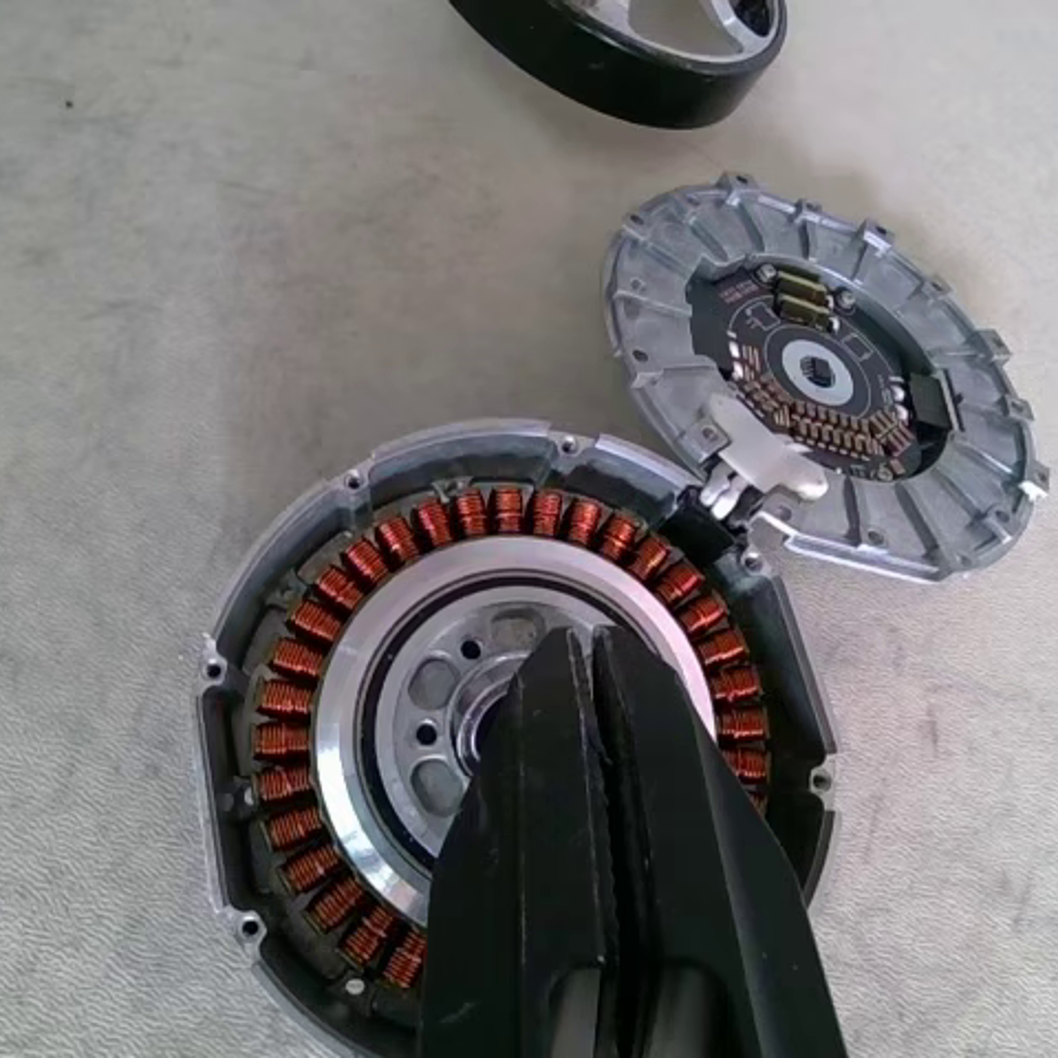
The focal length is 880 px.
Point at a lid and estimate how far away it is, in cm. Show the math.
Position in the image: (810, 369)
Opposite edges: (640, 209), (992, 561)
Apparent span = sqrt((992 - 640)**2 + (561 - 209)**2) = 498 px
Real span ~ 8.6 cm
Depth = focal length * real span / apparent span = 880 * 8.6 / 498 = 15.2 cm
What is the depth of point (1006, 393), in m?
0.171
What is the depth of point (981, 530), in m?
0.145
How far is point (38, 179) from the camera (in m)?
0.165
